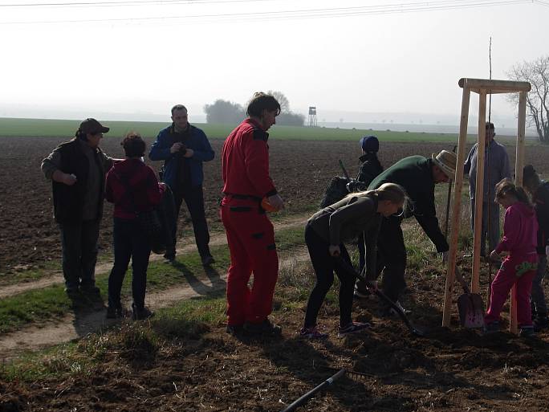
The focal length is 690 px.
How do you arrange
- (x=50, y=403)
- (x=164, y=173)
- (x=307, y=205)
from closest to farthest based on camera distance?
1. (x=50, y=403)
2. (x=164, y=173)
3. (x=307, y=205)

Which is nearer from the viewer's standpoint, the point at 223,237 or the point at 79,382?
the point at 79,382

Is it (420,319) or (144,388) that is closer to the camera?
(144,388)

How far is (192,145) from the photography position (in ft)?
32.3

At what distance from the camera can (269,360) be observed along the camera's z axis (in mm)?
5799

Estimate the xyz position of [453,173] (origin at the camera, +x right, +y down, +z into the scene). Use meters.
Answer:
(1.80, -0.32, 6.90)

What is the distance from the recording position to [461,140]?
6050mm

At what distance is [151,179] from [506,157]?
502 cm

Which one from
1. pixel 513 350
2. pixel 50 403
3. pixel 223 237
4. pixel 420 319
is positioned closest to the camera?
pixel 50 403

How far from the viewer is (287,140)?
5828cm

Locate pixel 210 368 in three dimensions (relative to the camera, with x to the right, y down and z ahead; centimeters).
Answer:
(-52, 131, 559)

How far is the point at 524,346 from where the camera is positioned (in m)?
6.13

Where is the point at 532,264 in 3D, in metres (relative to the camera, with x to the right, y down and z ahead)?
(2.37, 0.54, 6.29)

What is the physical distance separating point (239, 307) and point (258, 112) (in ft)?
6.01

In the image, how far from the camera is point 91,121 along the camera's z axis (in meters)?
7.96

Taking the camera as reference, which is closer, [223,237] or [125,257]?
[125,257]

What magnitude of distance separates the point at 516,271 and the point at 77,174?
492 centimetres

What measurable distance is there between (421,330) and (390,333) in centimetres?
34

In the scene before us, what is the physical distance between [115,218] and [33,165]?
20.7m

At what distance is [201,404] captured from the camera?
484 centimetres

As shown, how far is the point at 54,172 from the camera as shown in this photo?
7817 mm

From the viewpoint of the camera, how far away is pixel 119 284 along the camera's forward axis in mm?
7337

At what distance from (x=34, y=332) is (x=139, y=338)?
1.71m
